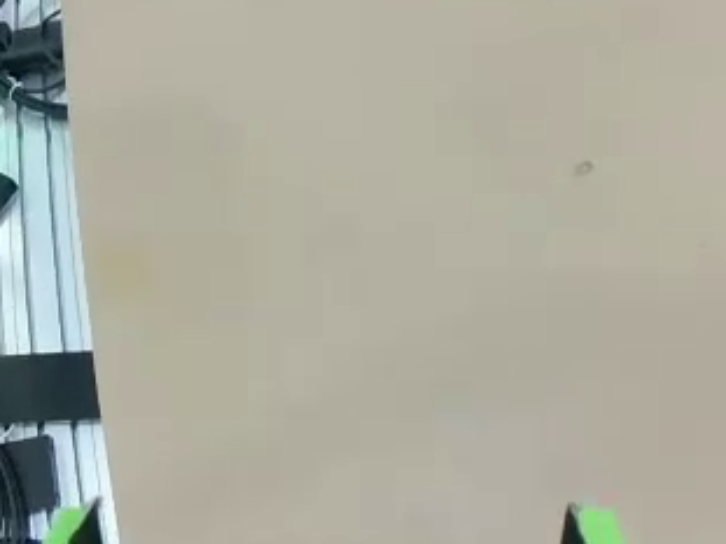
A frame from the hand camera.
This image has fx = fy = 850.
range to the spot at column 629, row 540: 466 mm
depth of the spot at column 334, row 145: 582 mm
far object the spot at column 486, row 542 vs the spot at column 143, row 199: The spot at column 143, row 199
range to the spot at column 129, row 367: 514 mm
